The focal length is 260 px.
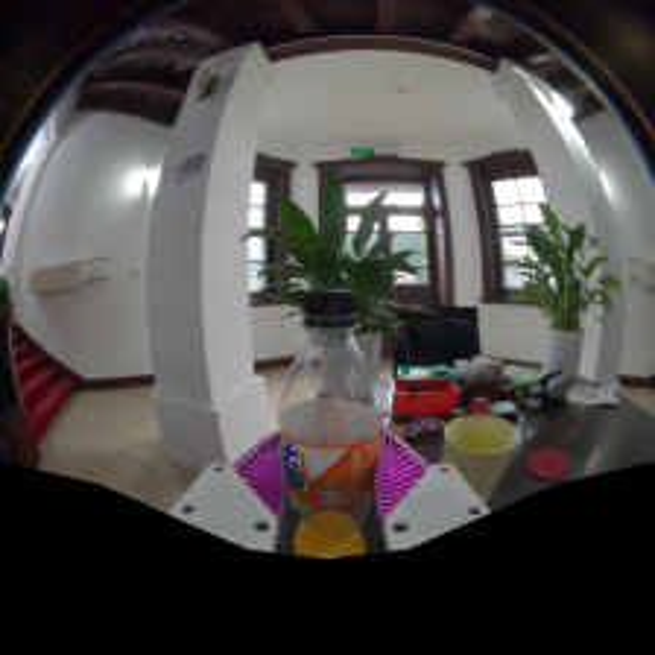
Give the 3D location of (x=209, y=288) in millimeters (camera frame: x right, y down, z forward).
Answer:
(-573, -182, 1118)

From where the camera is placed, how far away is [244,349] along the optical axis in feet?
4.718

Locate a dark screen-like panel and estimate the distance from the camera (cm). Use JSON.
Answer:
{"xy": [437, 337], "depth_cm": 106.4}

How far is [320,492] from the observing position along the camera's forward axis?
0.098 metres

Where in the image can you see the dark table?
[571,440]

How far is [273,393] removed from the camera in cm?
254.6

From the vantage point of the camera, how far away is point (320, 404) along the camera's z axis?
0.098m

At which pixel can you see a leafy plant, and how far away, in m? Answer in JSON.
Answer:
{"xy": [337, 258], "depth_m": 0.593}

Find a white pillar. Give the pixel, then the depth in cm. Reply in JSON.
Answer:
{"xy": [206, 235], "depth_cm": 105.9}

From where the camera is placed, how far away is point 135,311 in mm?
2418

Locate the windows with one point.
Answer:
[390, 229]

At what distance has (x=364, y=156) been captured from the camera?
122.64 inches

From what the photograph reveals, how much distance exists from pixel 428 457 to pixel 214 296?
1.148 metres

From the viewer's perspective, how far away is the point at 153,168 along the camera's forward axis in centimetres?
217.9

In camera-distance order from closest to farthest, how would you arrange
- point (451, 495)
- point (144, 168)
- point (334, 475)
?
1. point (451, 495)
2. point (334, 475)
3. point (144, 168)

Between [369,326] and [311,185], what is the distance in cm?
346.0

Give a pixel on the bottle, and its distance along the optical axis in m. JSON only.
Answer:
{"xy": [331, 419], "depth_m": 0.096}

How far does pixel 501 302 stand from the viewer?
283.9 centimetres

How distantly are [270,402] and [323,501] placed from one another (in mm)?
2354

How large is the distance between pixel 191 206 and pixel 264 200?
9.047ft

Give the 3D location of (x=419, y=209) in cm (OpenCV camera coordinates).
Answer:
(137.8, -178.2, 343.2)

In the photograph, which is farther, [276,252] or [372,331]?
[276,252]

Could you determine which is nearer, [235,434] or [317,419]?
[317,419]
